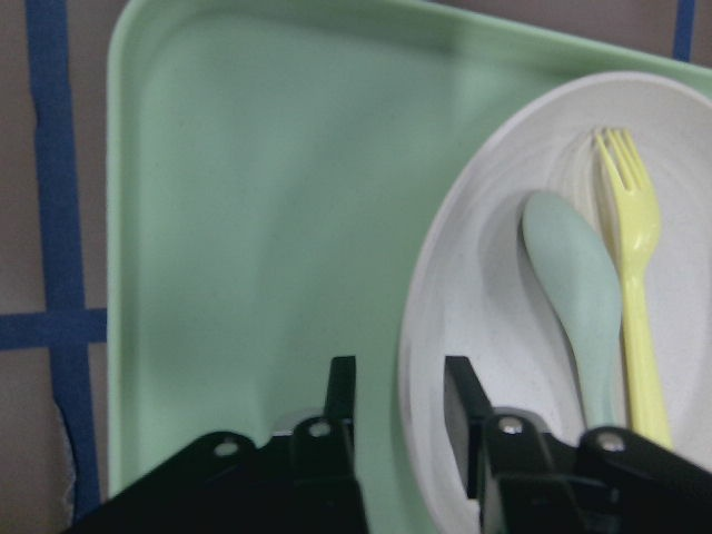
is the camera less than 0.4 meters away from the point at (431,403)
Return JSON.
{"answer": true}
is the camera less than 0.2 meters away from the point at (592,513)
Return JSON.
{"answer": true}
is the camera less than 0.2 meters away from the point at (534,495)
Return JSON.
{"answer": true}
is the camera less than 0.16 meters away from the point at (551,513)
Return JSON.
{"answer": true}
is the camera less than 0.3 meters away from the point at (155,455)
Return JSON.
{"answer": true}
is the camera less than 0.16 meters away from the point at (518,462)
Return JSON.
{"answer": true}
